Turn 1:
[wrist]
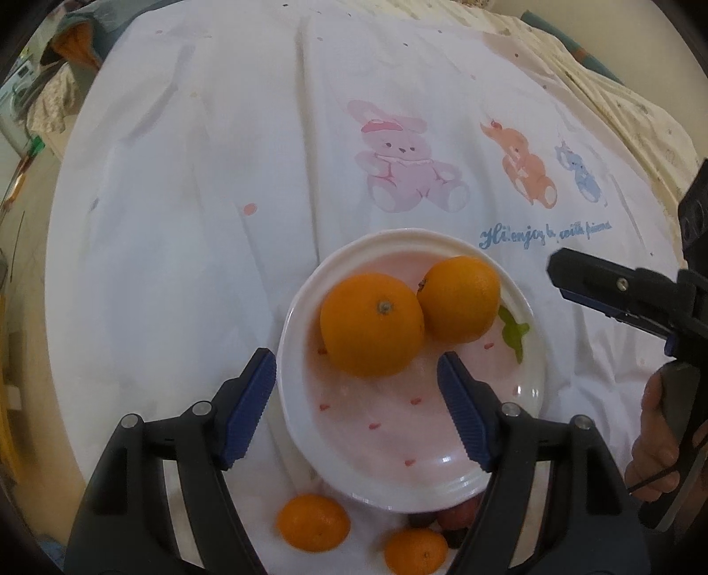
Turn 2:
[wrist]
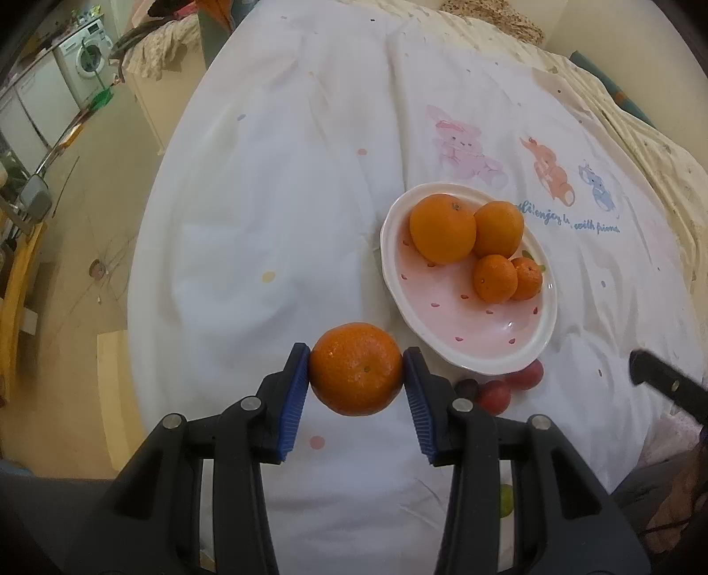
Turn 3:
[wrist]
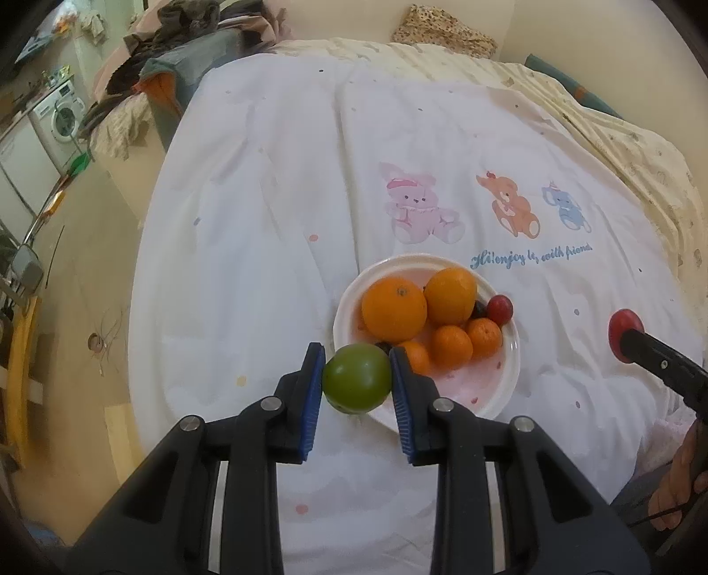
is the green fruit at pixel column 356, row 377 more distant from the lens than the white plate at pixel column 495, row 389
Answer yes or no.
no
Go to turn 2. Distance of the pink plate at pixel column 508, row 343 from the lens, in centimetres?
21.9 centimeters
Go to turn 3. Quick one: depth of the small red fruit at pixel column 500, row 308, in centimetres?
25.6 centimeters
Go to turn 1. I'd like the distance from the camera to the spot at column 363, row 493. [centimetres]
12.3 centimeters
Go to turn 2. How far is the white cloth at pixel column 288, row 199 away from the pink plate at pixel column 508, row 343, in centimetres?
23.7 centimeters
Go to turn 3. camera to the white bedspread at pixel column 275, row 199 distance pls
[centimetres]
32.5 centimeters
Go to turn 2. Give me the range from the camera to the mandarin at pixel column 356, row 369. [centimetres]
10.2 centimeters
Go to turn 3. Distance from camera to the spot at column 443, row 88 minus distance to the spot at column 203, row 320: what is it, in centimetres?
37.7 centimeters
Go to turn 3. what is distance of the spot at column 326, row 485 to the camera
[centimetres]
18.1 centimeters
